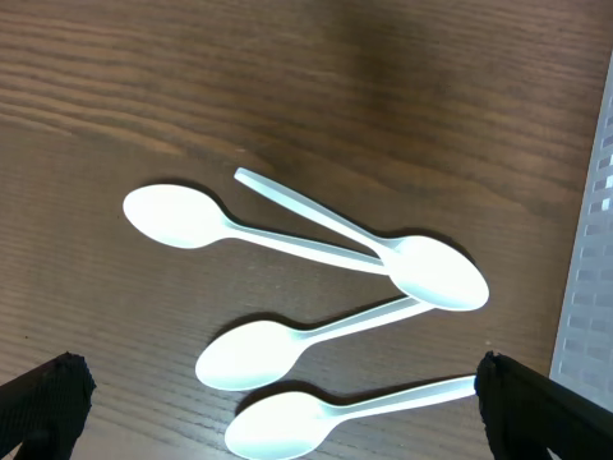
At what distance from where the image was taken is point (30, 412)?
0.240 ft

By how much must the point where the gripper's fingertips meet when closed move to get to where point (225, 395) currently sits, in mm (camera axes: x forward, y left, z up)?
(157, 43, -68)

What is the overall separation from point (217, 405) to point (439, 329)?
0.473 feet

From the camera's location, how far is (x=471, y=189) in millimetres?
266

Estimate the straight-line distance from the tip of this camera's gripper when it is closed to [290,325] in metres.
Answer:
0.164

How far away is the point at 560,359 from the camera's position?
24.9 cm

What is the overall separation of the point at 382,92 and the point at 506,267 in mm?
134

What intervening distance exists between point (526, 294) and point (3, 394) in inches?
10.55

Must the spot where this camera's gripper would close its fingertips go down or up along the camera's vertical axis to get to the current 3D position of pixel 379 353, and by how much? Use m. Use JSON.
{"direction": "down", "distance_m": 0.041}

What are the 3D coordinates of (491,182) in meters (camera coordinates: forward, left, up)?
(0.267, -0.115, 0.030)

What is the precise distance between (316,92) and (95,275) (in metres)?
0.186

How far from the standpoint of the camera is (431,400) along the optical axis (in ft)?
0.830

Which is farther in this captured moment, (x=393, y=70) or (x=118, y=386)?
(x=393, y=70)

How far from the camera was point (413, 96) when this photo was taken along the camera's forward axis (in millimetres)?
272

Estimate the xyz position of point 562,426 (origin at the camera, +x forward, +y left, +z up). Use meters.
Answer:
(0.069, -0.041, -0.032)

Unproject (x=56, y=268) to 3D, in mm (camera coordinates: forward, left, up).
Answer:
(259, 163, -25)

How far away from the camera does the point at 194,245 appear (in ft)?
0.840

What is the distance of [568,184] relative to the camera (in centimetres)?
26.8

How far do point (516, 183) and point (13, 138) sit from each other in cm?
33.1

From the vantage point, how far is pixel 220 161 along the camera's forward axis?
0.874 ft

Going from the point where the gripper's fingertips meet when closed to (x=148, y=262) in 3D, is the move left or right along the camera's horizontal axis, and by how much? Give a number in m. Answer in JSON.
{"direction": "left", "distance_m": 0.094}

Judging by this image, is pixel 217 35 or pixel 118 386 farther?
pixel 217 35

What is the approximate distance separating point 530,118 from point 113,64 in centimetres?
27.6

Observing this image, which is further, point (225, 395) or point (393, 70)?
point (393, 70)

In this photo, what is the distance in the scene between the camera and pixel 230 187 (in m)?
0.265
